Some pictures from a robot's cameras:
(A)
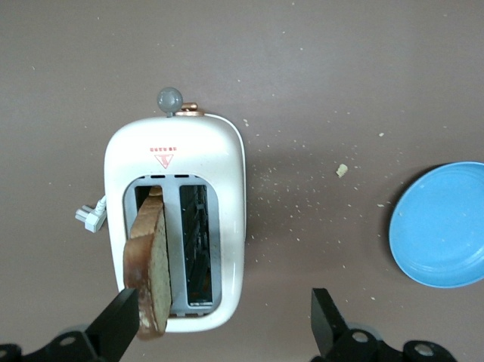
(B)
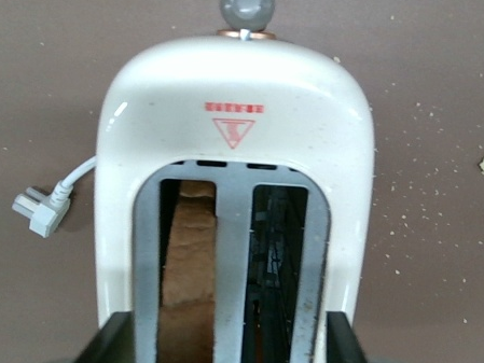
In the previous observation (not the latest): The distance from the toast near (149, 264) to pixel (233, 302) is 12.0 centimeters.
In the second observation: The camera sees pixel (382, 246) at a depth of 36.9 centimeters.
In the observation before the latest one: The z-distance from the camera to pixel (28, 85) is 39.8 centimeters.
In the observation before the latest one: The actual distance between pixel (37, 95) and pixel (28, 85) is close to 1.6 centimeters.
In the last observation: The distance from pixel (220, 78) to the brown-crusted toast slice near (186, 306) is 8.9 centimeters.
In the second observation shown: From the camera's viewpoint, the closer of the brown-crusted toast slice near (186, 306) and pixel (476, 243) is the brown-crusted toast slice near (186, 306).
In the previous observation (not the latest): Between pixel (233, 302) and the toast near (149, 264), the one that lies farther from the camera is pixel (233, 302).
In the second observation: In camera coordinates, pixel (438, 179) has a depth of 35.0 centimeters.
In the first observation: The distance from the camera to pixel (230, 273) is 28.9 centimeters.
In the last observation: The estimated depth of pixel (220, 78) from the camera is 16.9 centimeters.
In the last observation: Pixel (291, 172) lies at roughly 18.4 centimeters from the camera.
